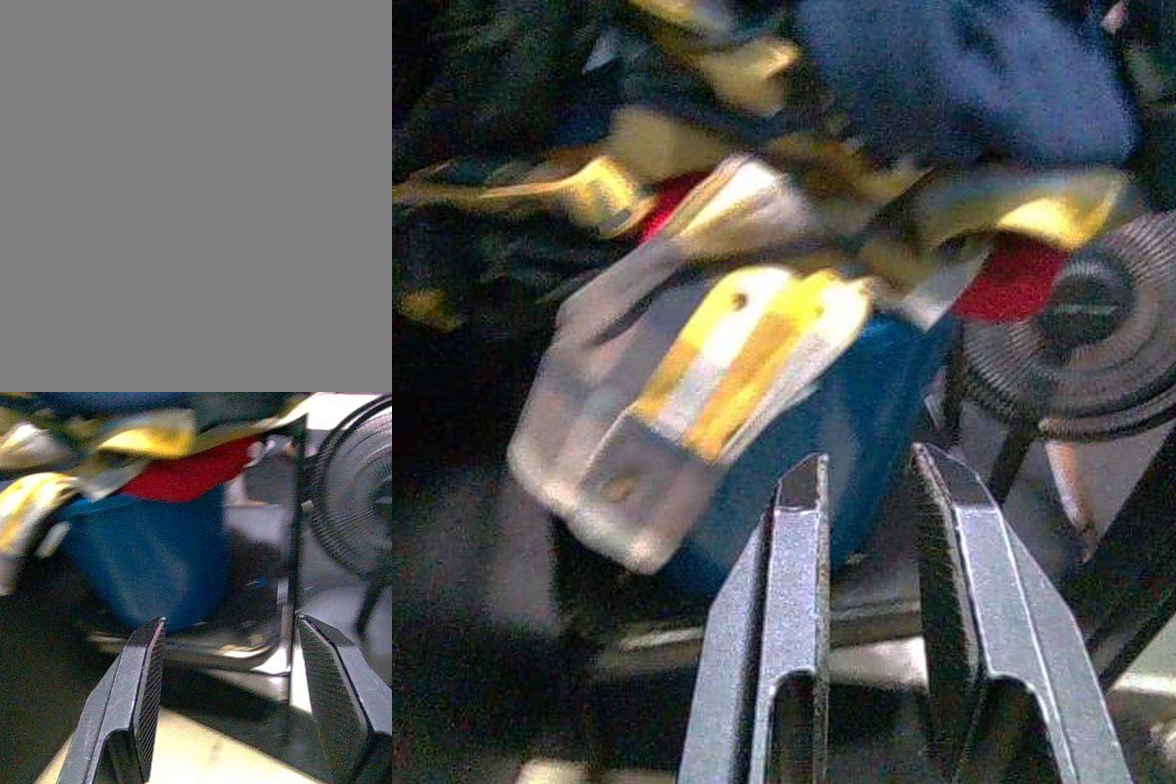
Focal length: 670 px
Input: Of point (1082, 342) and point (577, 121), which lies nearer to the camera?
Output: point (577, 121)
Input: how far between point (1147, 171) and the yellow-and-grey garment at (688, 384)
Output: 0.237 m
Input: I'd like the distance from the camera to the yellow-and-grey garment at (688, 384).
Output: 0.295 m
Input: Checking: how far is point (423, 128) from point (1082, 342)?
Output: 0.688 m
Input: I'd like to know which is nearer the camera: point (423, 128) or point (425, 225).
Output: point (423, 128)
